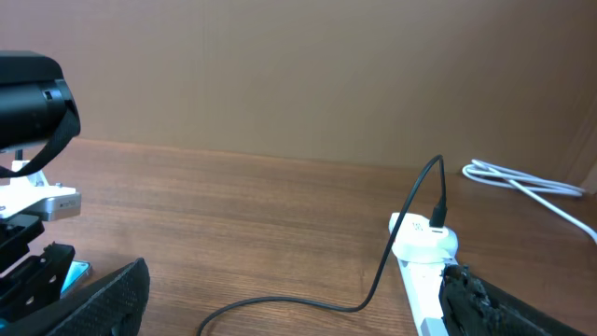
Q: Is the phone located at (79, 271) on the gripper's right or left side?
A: Left
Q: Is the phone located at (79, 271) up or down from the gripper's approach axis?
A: Down
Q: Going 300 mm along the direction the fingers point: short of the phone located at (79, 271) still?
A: No
